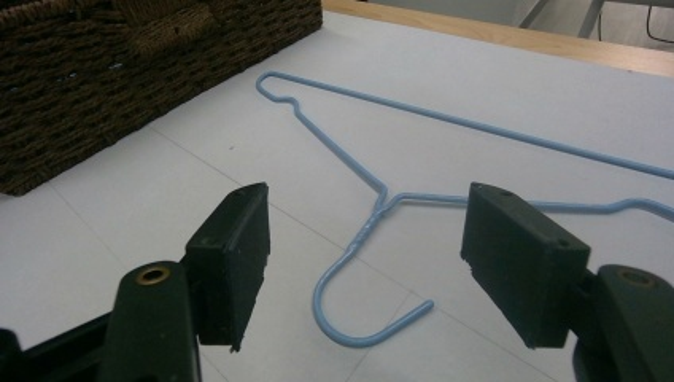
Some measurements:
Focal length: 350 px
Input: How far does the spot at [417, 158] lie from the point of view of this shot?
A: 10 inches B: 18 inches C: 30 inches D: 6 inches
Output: A
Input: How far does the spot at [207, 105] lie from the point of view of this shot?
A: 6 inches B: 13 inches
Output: B
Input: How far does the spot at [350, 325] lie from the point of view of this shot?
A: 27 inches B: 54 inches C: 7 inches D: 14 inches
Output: C
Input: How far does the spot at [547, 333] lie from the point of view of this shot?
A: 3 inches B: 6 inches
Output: A
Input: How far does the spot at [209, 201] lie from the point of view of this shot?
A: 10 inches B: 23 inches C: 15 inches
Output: A
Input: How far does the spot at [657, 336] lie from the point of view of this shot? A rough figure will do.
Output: 2 inches
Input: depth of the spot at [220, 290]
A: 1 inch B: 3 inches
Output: B
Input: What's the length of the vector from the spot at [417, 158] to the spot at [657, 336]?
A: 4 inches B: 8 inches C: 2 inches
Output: B
